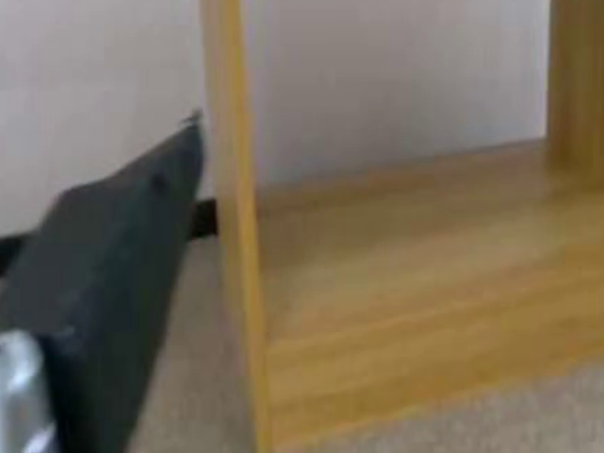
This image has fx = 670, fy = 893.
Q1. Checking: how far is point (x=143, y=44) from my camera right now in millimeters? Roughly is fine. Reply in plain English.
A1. Seen from the camera, point (x=143, y=44) lies at a depth of 1116 mm.

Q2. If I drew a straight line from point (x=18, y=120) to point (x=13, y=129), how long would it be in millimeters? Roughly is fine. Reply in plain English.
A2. The direct distance between point (x=18, y=120) and point (x=13, y=129) works out to 14 mm.

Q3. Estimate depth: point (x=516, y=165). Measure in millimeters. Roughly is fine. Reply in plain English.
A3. Along the camera's viewing axis, point (x=516, y=165) is 1075 mm out.

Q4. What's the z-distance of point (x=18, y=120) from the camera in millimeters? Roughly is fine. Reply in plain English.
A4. The z-distance from the camera to point (x=18, y=120) is 1099 mm.

